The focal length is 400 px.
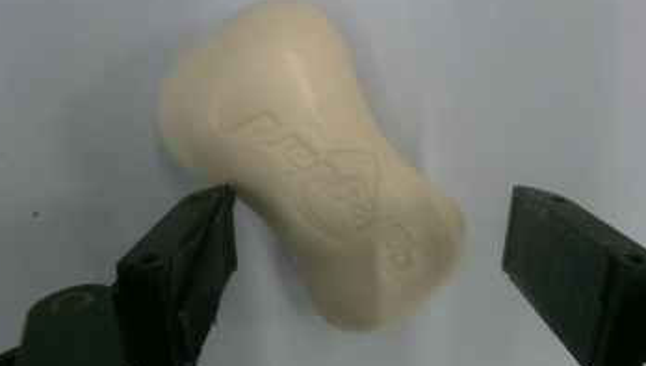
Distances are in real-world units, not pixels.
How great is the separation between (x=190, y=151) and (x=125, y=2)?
0.047 m

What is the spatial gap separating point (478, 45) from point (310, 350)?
125mm

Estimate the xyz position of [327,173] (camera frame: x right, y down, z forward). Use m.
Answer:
(0.001, -0.003, 0.109)

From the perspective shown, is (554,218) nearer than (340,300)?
Yes

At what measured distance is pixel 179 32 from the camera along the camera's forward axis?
0.118 meters

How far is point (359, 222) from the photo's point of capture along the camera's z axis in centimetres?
11.1

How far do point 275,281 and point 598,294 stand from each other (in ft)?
0.328

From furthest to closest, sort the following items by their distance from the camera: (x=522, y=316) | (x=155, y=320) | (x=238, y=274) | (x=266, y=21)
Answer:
(x=522, y=316) → (x=238, y=274) → (x=266, y=21) → (x=155, y=320)

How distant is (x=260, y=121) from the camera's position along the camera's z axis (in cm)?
10.6

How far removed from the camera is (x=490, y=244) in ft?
0.506

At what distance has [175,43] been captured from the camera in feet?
0.390

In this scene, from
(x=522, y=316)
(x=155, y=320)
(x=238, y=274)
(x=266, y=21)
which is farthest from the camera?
(x=522, y=316)

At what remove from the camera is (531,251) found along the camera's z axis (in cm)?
8.9

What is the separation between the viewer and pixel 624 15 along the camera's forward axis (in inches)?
5.40

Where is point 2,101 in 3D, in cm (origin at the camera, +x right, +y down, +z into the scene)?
(-9.0, -2.3, 11.5)

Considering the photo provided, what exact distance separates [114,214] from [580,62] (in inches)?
6.54

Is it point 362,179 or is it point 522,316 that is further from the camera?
point 522,316

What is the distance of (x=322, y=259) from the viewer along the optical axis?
0.377 ft

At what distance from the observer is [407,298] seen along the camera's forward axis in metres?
0.117

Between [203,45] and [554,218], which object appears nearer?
[554,218]

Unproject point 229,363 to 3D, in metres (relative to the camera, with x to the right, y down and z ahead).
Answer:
(-0.034, 0.066, 0.149)

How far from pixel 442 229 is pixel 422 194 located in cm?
1.2

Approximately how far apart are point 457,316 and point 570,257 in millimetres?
94
